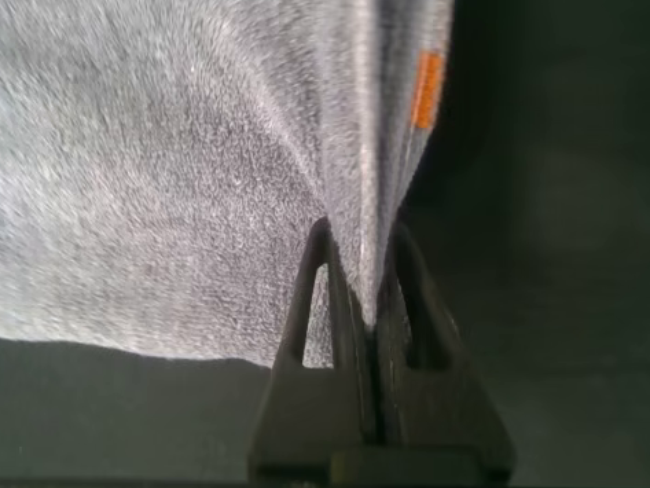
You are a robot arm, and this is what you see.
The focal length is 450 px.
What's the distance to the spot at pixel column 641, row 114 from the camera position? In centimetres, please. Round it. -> Roughly 12cm from the viewpoint.
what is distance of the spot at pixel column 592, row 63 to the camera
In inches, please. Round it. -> 5in or so.
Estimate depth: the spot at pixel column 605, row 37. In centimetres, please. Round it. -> 12cm, roughly.
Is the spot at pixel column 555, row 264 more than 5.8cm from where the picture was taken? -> Yes
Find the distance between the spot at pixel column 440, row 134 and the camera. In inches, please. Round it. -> It's 5in away.
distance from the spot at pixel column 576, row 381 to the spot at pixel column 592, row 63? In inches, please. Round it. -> They're about 4in apart.
